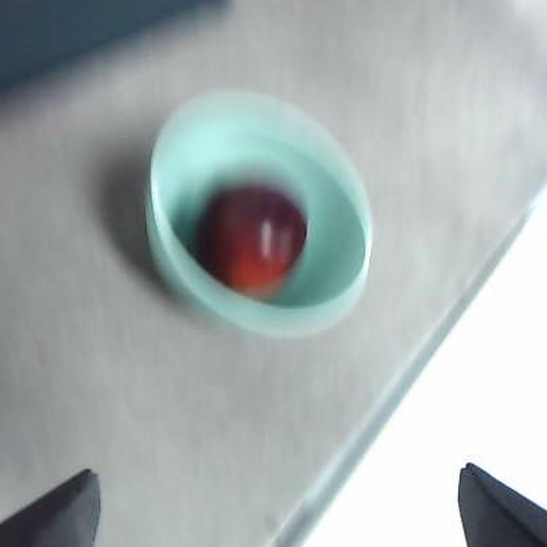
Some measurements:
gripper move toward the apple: 1.6 cm left, 0.9 cm up and 19.7 cm forward
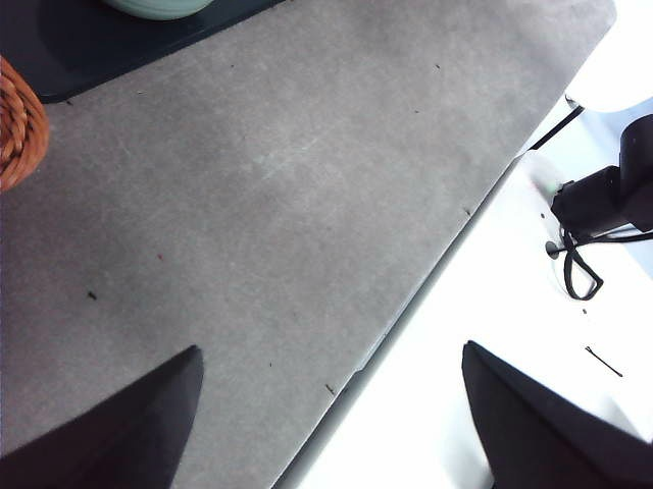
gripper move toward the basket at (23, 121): 14.3 cm left, 4.9 cm up and 11.5 cm forward
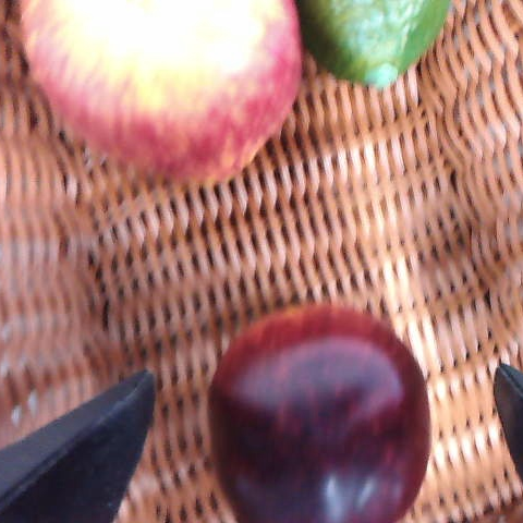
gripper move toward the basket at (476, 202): 5.1 cm right, 3.0 cm up and 6.4 cm forward
